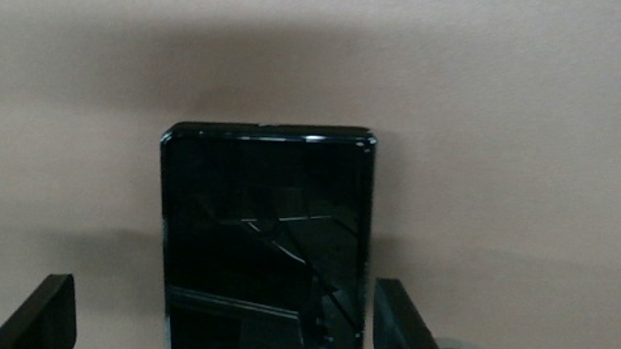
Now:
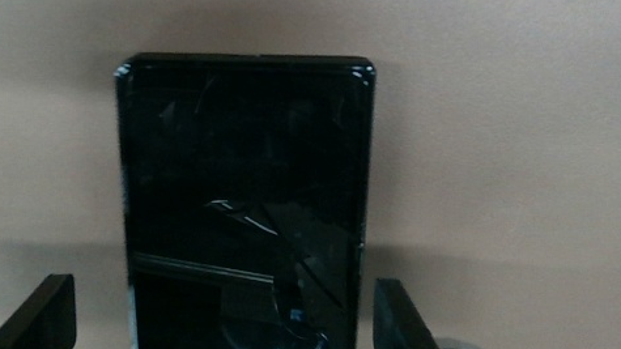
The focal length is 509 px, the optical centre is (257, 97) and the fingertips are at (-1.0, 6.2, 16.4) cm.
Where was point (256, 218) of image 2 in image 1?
[284, 244]
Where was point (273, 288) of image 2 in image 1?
[299, 321]
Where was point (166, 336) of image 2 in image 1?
out of view
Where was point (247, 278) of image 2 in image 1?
[272, 313]
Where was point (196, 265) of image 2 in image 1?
[225, 300]
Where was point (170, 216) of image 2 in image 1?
[203, 258]
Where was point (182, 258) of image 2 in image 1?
[212, 292]
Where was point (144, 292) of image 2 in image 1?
[178, 324]
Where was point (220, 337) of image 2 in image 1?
out of view
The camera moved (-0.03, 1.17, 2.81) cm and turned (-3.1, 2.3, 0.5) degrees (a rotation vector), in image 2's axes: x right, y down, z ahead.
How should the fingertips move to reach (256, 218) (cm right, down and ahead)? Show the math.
In image 1: (284, 244)
Lens distortion: small
With the camera's turn undone = (284, 244) rotated by (3.1, -2.3, -0.5) degrees = (264, 214)
Shift in x = 264 − 256 = 8 px, too small to triangulate
Depth ≈ 14.4 cm
Right of the camera = (x − centre x) × depth ÷ focal length = (256 − 257) × 14.4 ÷ 509 = 0.0 cm
Down from the camera = (y − centre y) × depth ÷ focal length = (218 − 97) × 14.4 ÷ 509 = 3.4 cm
Offset = (right, down, depth) − fingertips = (0.0, 3.4, 14.4) − (-1.0, 6.2, 16.4) = (1.0, -2.8, -2.0) cm
Between the fingers? no
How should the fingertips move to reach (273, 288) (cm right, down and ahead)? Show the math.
In image 1: (299, 321)
Lens distortion: small
With the camera's turn undone = (299, 321) rotated by (3.1, -2.3, -0.5) degrees = (280, 288)
Shift in x = 280 − 273 = 7 px, too small to triangulate
Depth ≈ 15.0 cm
Right of the camera = (x − centre x) × depth ÷ focal length = (273 − 257) × 15.0 ÷ 509 = 0.5 cm
Down from the camera = (y − centre y) × depth ÷ focal length = (288 − 97) × 15.0 ÷ 509 = 5.6 cm
Offset = (right, down, depth) − fingertips = (0.5, 5.6, 15.0) − (-1.0, 6.2, 16.4) = (1.5, -0.6, -1.4) cm
Between the fingers? yes
